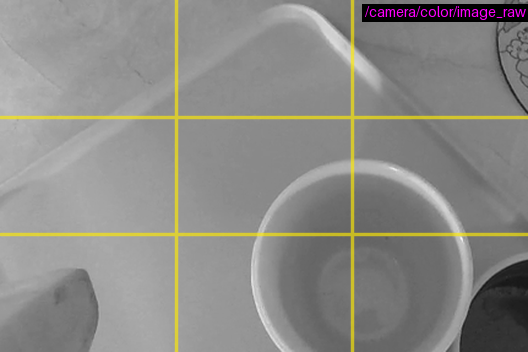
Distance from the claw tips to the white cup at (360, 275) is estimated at 19 cm.
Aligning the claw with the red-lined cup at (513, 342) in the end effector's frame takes 10 cm right and 14 cm down.
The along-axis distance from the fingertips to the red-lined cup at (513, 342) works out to 10 cm.
